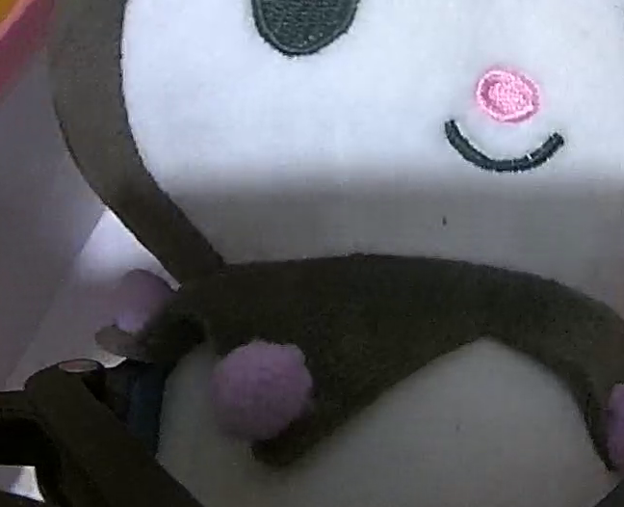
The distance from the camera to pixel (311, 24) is 8 centimetres.
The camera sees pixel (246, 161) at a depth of 9 centimetres.
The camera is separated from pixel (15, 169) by 20 centimetres.
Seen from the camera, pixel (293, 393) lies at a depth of 8 centimetres.
